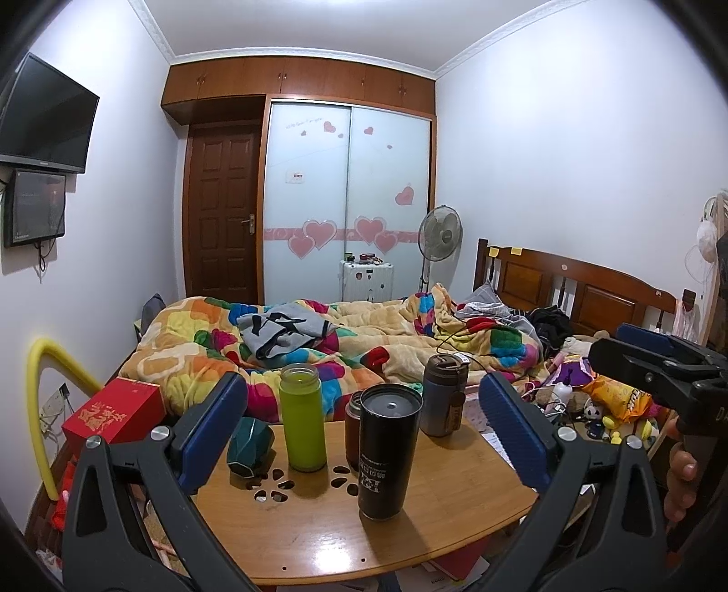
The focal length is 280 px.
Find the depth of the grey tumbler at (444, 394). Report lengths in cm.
45.4 cm
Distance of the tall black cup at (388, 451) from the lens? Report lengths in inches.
9.9 in
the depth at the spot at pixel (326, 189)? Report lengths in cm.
221.3 cm
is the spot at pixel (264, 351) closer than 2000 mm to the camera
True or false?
true
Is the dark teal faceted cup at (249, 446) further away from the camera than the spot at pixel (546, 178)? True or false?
false
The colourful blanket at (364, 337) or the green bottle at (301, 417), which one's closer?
the green bottle
